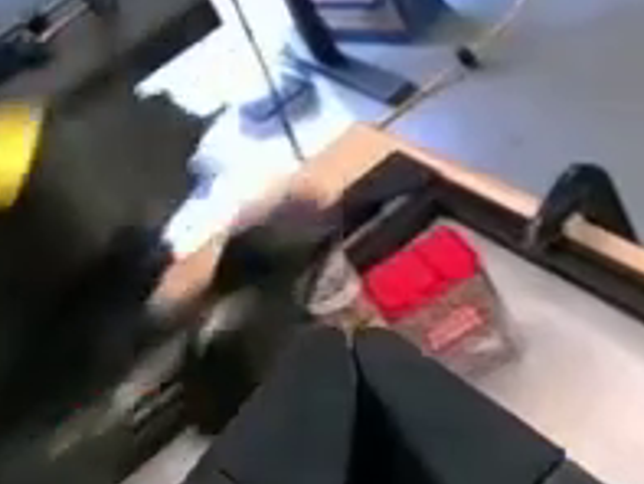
**Question:** how far away is the point at 590,452 from the camera in this shot
**Answer:** Approximately 58.2 cm

**Question:** Please report the distance between the lens and the point at 570,135.
**Answer:** Approximately 225.1 cm

**Question:** For the log: distance between the point at 570,135 and the point at 590,452?
**Answer:** Approximately 174.2 cm

**Question:** Please estimate how far the point at 590,243 lies from the point at 138,148.
**Answer:** Approximately 46.6 cm

**Question:** Using depth, how far is the point at 380,390 from the point at 272,328?
**Answer:** Approximately 22.8 cm

